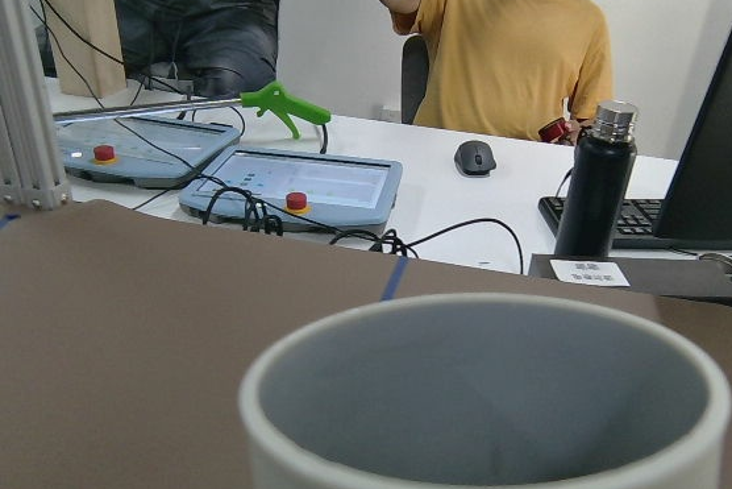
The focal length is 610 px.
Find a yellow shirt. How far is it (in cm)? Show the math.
Location: (516, 49)
Edges: (427, 41), (610, 66)
Span in the image = √((610 - 427)² + (66 - 41)²) = 185 px
True span ≈ 47.0 cm
Depth = focal length · true span / span in the image = 610 · 47.0 / 185 = 155.0 cm
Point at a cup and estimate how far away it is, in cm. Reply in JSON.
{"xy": [454, 431], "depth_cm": 14.7}
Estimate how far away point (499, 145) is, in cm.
121.1
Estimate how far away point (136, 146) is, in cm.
98.3
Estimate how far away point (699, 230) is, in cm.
63.3
